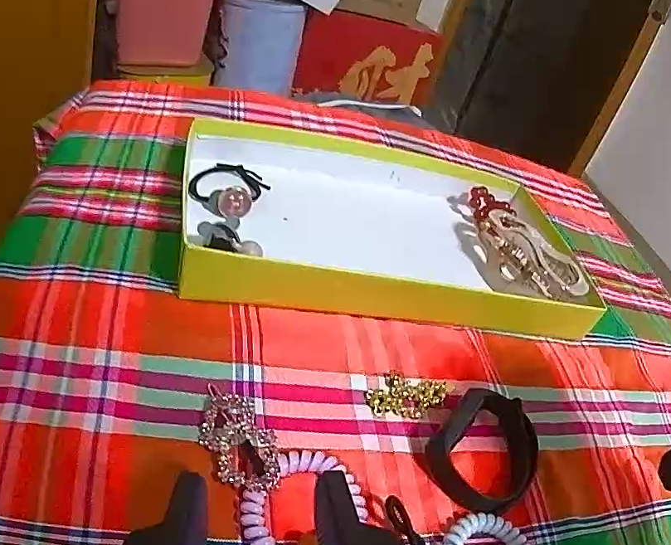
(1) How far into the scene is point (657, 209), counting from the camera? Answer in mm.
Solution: about 1760 mm
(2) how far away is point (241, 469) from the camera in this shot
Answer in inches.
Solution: about 7.5 in
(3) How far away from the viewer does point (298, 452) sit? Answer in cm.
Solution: about 20.2 cm
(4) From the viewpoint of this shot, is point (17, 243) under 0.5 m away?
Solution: yes
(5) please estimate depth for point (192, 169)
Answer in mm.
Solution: about 342 mm
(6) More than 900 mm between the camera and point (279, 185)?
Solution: no
